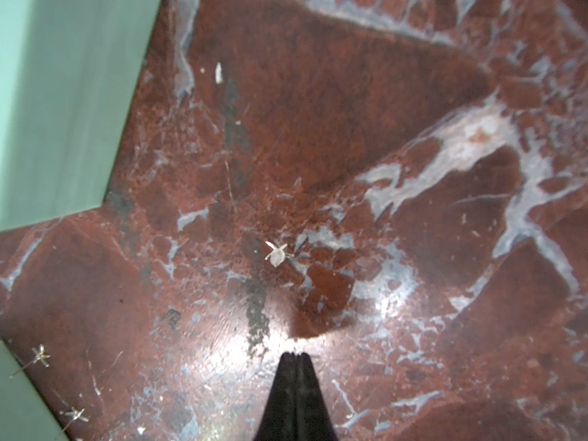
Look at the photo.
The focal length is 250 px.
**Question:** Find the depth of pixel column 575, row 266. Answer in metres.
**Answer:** 0.091 m.

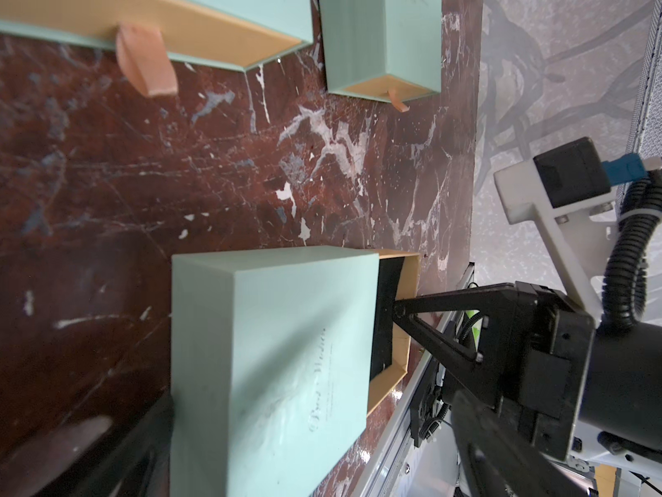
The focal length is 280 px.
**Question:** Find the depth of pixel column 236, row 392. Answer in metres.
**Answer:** 0.078 m.

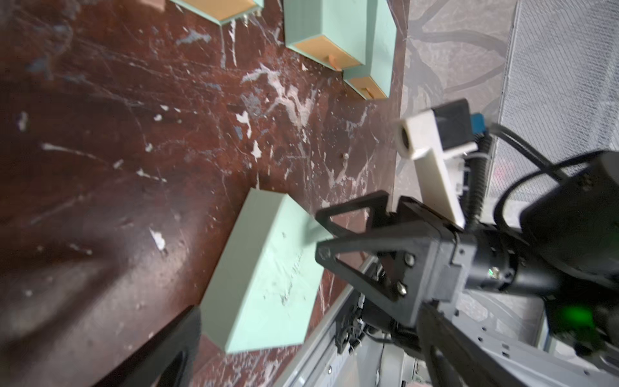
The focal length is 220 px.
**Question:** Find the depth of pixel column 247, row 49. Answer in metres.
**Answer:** 0.148 m.

